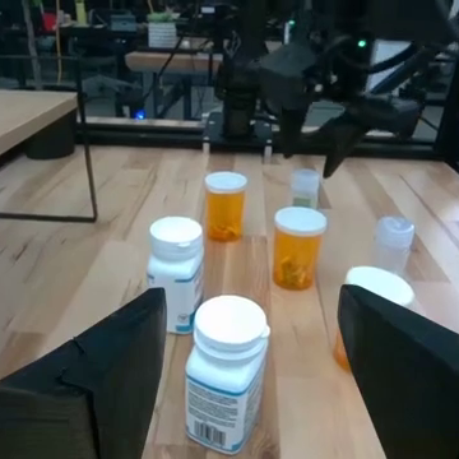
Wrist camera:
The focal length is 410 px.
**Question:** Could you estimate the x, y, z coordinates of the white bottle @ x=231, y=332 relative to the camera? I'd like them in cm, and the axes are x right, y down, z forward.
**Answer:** (0.9, 5.1, 21.4)

